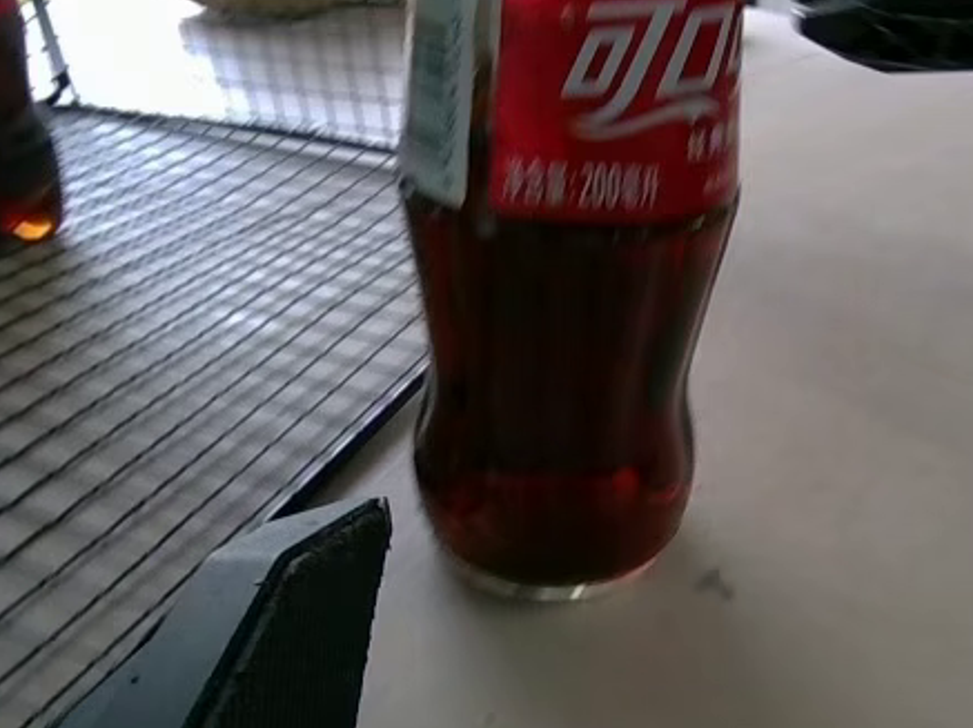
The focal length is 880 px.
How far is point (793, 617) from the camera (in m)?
0.169
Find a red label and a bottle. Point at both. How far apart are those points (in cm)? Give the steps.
Red label: pixel (620, 61), depth: about 12.0 cm
Bottle: pixel (571, 185), depth: about 12.8 cm
Gap across the image: about 1.6 cm
Depth gap = 12.8 - 12.0 = 0.8 cm
Straight-line distance = sqrt(gap across the image^2 + depth gap^2) = sqrt(1.6^2 + 0.8^2) = 1.8 cm
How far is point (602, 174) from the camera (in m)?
0.128
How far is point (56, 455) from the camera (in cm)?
18.7
